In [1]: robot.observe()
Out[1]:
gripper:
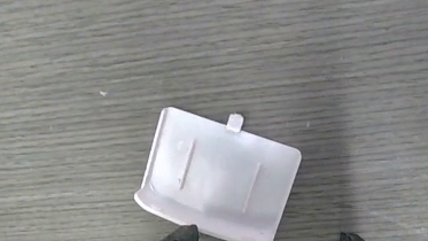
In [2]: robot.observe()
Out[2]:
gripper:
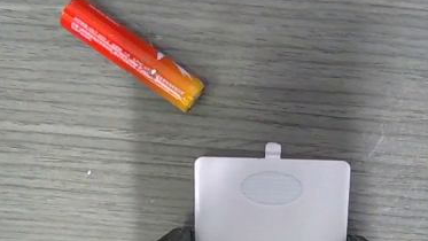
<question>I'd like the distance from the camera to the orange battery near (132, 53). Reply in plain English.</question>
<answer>124 mm or so.</answer>
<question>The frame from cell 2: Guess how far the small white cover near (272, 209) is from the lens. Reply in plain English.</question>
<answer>It's about 139 mm away.</answer>
